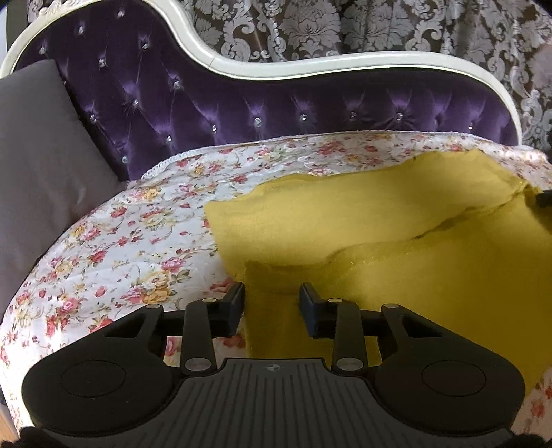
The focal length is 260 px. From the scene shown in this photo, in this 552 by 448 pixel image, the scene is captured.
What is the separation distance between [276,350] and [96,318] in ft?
0.548

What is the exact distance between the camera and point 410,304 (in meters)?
0.138

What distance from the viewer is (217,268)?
22.4 centimetres

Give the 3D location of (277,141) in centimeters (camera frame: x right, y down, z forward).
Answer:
(0.8, -17.0, 47.3)

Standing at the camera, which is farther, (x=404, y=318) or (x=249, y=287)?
(x=249, y=287)

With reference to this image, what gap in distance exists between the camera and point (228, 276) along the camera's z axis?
0.702 ft

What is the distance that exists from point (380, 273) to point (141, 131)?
54.1 centimetres

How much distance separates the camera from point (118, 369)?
0.050 metres

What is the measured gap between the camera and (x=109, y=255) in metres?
0.258

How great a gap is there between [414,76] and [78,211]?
683 mm

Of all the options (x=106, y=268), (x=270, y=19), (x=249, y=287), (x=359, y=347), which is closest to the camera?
(x=359, y=347)

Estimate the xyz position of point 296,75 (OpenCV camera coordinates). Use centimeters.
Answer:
(4.9, -32.4, 47.0)

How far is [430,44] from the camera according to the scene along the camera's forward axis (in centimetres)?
38.1

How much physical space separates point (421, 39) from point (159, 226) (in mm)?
628

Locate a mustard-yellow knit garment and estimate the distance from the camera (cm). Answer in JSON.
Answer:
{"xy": [396, 220], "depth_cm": 22.7}

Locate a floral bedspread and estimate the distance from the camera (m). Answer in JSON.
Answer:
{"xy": [114, 248], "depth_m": 0.268}

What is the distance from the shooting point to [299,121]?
1.614ft

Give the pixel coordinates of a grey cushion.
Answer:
[41, 159]

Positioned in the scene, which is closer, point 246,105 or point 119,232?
point 119,232

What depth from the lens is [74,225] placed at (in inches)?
12.53
